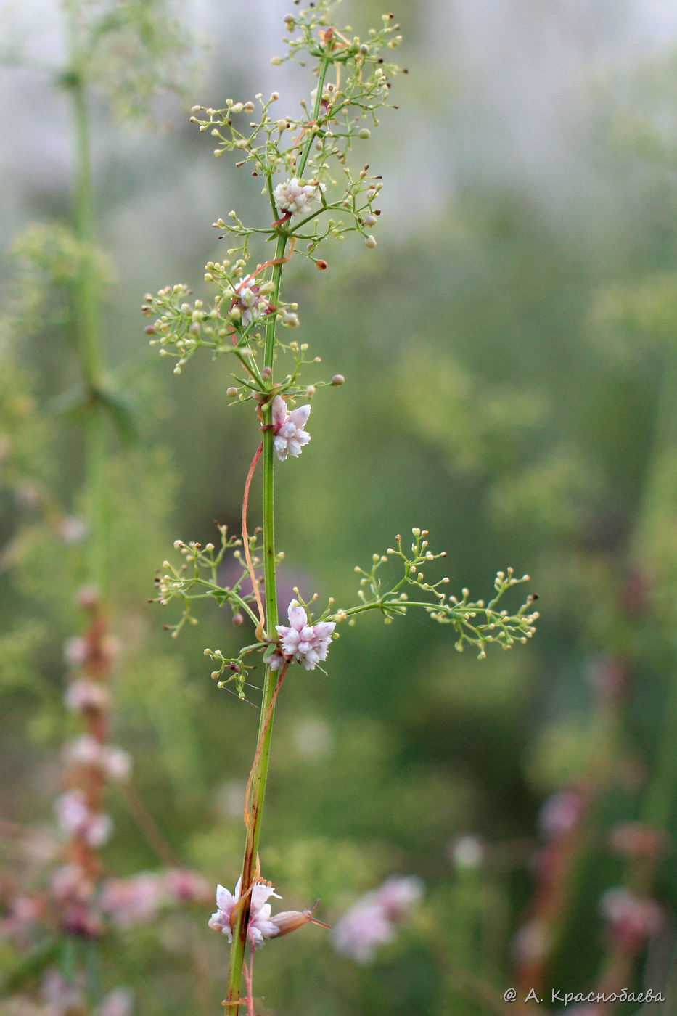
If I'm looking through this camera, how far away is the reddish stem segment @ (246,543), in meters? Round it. 0.16 meters
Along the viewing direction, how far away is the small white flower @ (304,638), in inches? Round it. 6 inches
